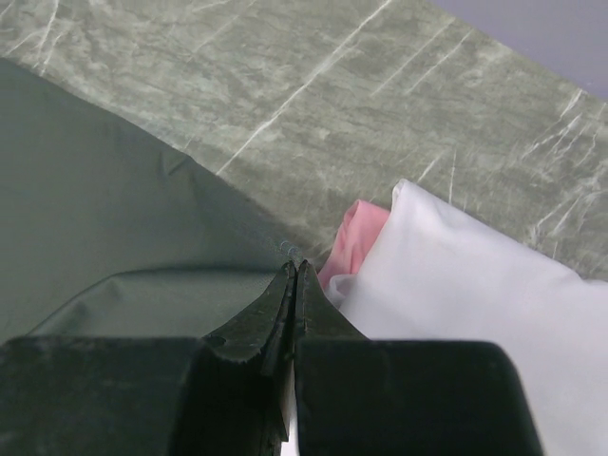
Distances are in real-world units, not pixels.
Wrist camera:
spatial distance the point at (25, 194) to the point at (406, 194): 27.3 centimetres
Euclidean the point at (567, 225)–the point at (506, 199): 5.2 centimetres
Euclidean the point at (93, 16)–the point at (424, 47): 25.2 centimetres
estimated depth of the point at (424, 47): 28.7 centimetres
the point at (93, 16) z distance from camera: 27.7 centimetres
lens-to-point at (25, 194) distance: 26.9 centimetres
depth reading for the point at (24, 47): 27.4 centimetres
